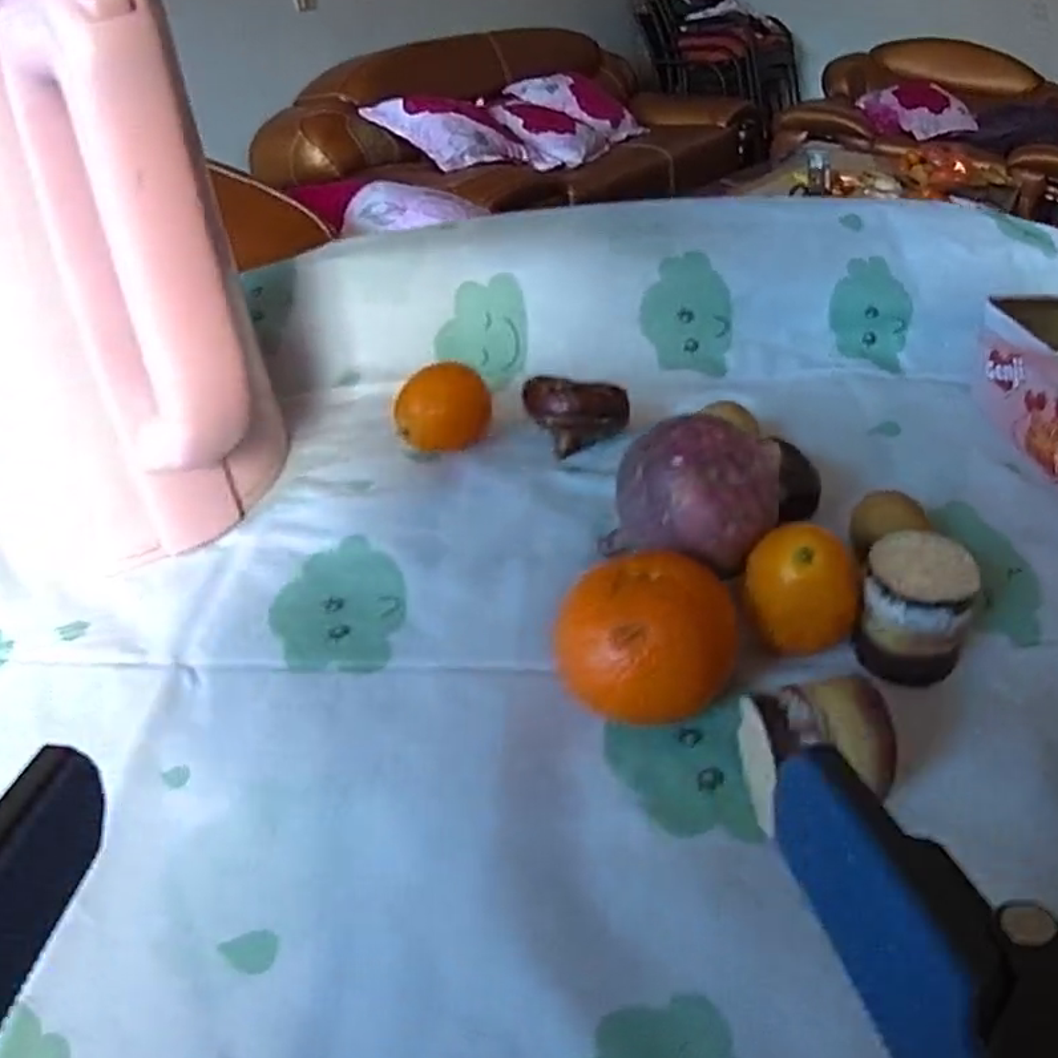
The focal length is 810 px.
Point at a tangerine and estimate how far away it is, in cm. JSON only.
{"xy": [647, 630], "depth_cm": 18.9}
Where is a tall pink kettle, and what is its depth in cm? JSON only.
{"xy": [64, 258], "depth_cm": 23.4}
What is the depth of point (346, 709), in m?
0.22
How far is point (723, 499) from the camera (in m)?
0.21
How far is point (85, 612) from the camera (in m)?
0.28
